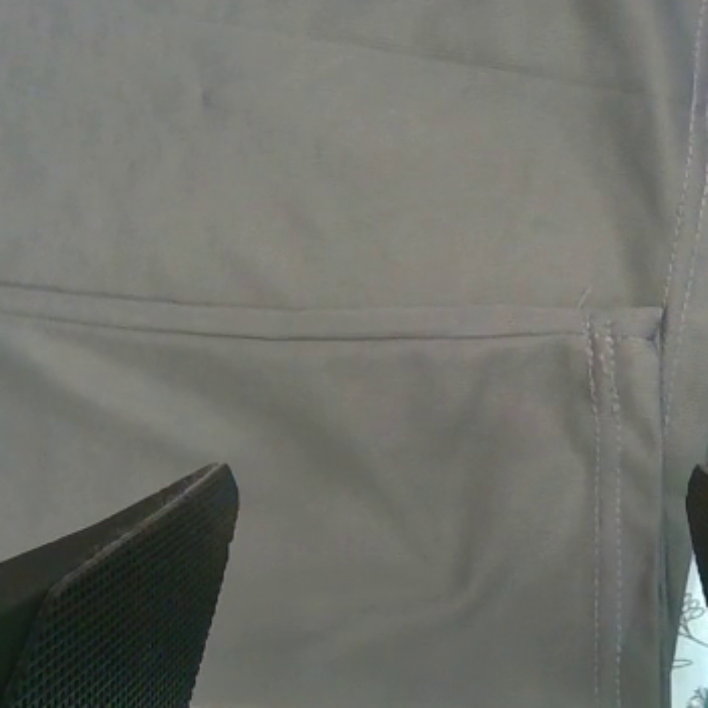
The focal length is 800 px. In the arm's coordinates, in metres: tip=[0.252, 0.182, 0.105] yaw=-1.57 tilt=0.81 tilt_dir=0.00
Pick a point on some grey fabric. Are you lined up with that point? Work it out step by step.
Grey fabric: at (341, 192)
Spot straight below the gripper: (465, 427)
Offset right in the image ~ -0.036 m
Offset up in the image ~ 0.071 m
Image right, in the arm's axes = (cos(yaw), sin(yaw)) = (cos(-1.57), sin(-1.57)) = (0.001, -1.000)
Image up, in the arm's axes = (-sin(yaw), cos(yaw)) = (1.000, 0.001)
Move = offset right * image right + offset up * image up = -0.036 * (0.001, -1.000) + 0.071 * (1.000, 0.001) = (0.071, 0.036) m
New position = tip + move = (0.252, 0.182) + (0.071, 0.036) = (0.323, 0.218) m
Distance to move = sqrt(0.071**2 + 0.036**2) = 0.080 m
Lined up (within 0.02 m)? 0.080 >= 0.02, so no
